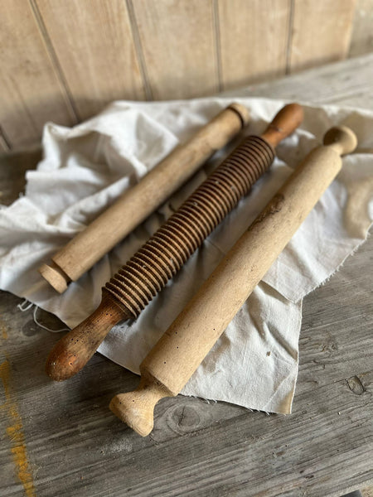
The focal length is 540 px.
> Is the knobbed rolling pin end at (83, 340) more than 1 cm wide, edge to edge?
yes
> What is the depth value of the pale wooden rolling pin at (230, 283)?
50.1 cm
